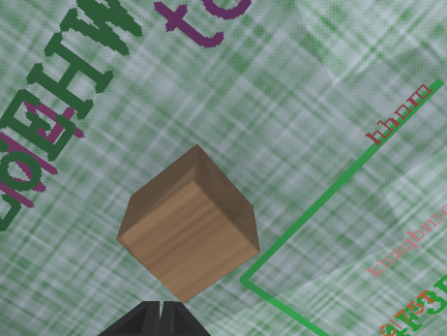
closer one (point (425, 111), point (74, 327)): point (425, 111)
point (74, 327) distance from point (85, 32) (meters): 0.120
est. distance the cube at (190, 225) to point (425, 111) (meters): 0.088
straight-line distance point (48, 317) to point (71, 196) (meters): 0.058
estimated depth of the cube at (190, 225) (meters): 0.153
